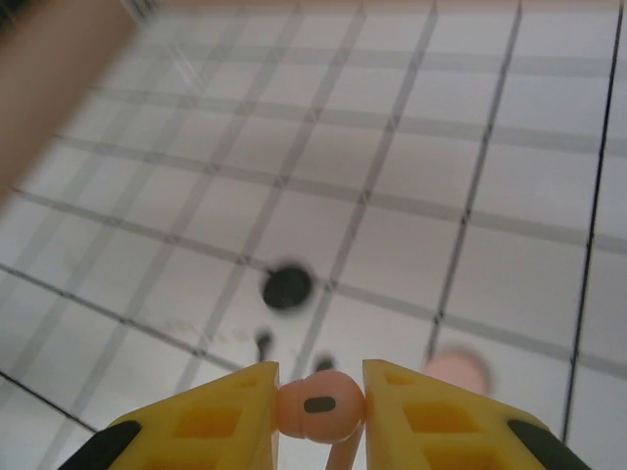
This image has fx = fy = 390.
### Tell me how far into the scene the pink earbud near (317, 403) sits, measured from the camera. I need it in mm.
~83 mm

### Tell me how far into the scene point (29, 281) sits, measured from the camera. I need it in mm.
~475 mm

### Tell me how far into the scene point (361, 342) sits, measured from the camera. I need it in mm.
~332 mm

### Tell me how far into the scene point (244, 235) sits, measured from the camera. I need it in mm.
~417 mm

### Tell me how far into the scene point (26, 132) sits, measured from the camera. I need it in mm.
~605 mm

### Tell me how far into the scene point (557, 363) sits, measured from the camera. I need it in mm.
~286 mm

